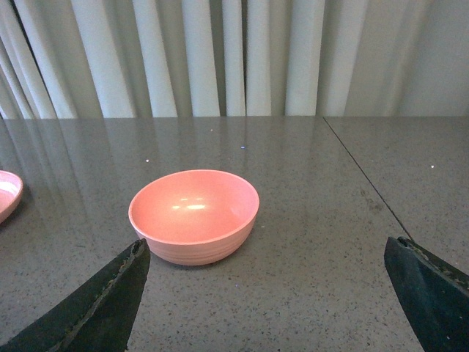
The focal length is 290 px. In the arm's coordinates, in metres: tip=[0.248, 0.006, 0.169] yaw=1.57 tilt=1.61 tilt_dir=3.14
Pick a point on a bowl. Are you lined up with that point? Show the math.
Bowl: at (194, 214)
Spot straight below the gripper: below the picture
Offset right in the picture ≈ -0.064 m
Offset up in the picture ≈ 0.226 m
Picture right, in the arm's axes = (cos(yaw), sin(yaw)) = (cos(1.57), sin(1.57)) = (0.001, 1.000)
Picture up, in the arm's axes = (-sin(yaw), cos(yaw)) = (-1.000, 0.001)
Move = offset right × picture right + offset up × picture up = -0.064 × (0.001, 1.000) + 0.226 × (-1.000, 0.001) = (-0.226, -0.064) m
Target = tip + move = (0.248, 0.006) + (-0.226, -0.064) = (0.022, -0.058) m
Length of the move = √((-0.226)² + (-0.064)²) = 0.235 m
Lined up (within 0.02 m)? 0.235 ≥ 0.02, so no
